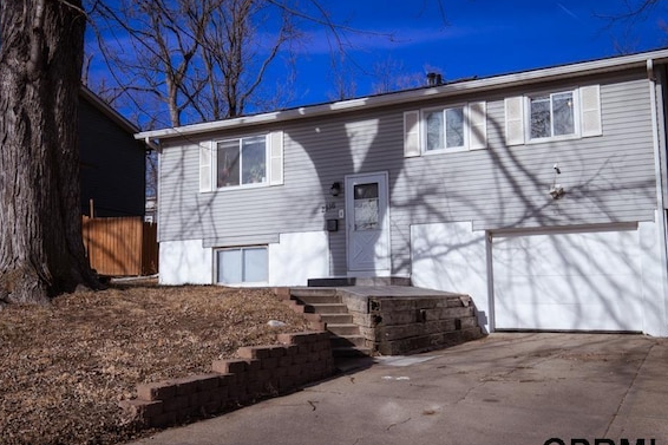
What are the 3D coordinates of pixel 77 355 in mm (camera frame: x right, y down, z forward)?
(-2484, 1290, 6349)

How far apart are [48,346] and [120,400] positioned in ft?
5.56

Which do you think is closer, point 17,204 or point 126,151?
point 17,204

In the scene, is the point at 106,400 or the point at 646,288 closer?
the point at 106,400

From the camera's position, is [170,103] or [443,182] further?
[170,103]

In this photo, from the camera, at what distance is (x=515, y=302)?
509 inches

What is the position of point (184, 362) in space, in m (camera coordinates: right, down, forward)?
(-1.45, 1.37, 6.40)

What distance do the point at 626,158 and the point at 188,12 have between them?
8.50 meters

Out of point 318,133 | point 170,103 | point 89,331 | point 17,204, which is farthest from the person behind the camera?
point 170,103

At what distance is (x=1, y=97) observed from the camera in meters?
9.04

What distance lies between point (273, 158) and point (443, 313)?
6078 mm

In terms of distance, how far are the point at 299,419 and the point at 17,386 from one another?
2356 mm

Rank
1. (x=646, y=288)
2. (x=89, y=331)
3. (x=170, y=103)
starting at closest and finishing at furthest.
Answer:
(x=89, y=331)
(x=646, y=288)
(x=170, y=103)

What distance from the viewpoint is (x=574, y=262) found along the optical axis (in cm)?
1247

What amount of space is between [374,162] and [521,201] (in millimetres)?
3250

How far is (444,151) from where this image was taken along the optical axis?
535 inches

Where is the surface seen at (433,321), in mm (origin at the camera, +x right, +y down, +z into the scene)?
(1626, 1617, 10784)

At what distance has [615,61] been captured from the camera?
11.9 m

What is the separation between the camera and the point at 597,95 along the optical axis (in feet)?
40.3

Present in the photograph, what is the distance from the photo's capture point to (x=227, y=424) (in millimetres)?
5404

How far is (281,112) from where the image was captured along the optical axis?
14.9 m

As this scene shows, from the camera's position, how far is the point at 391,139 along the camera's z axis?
14.2 m

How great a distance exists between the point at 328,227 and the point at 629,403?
30.2 feet
